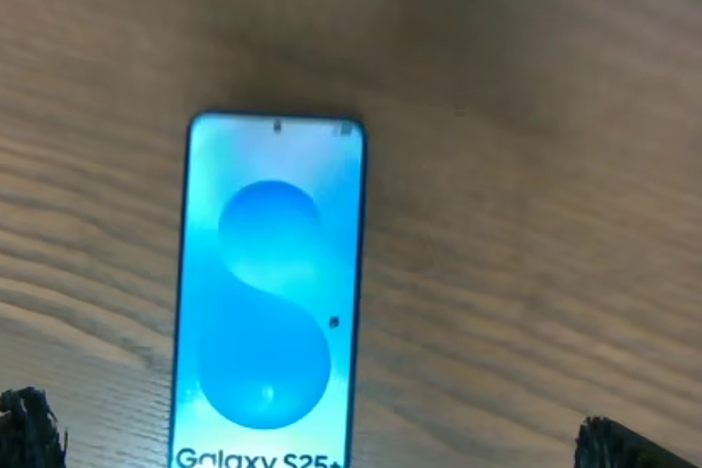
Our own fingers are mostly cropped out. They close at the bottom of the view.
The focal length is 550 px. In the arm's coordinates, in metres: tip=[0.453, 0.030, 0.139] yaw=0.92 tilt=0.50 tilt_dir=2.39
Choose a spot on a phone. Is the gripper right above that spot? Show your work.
Phone: pixel (266, 330)
Going straight down, the gripper lands at: (295, 348)
Error right in the picture ~ -0.012 m
Error up in the picture ~ 0.007 m
Picture right, in the arm's axes = (cos(yaw), sin(yaw)) = (cos(0.92), sin(0.92)) = (0.606, 0.796)
Picture up, in the arm's axes = (-sin(yaw), cos(yaw)) = (-0.796, 0.606)
Move = error right * picture right + error up * picture up = -0.012 * (0.606, 0.796) + 0.007 * (-0.796, 0.606) = (-0.013, -0.005) m
Target = tip + move = (0.453, 0.030) + (-0.013, -0.005) = (0.440, 0.025) m
Distance to move = sqrt((-0.013)**2 + (-0.005)**2) = 0.014 m
Lined up (within 0.02 m)? 0.014 < 0.02, so yes
